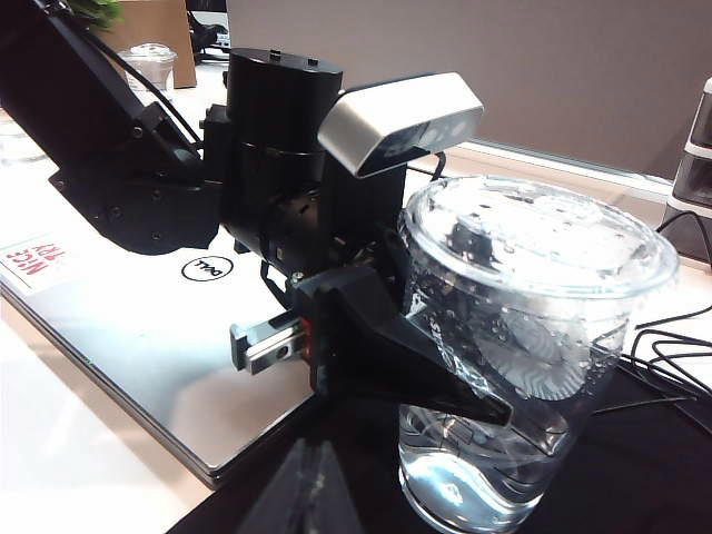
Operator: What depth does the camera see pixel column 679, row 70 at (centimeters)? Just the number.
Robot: 55.0
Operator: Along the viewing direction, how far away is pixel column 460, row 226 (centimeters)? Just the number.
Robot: 18.3
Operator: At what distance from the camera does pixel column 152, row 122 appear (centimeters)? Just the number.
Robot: 27.5
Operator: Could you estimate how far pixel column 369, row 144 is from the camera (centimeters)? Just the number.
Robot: 18.7
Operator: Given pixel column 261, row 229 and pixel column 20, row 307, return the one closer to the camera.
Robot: pixel column 261, row 229
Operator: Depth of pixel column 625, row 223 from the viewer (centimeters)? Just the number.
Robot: 18.1
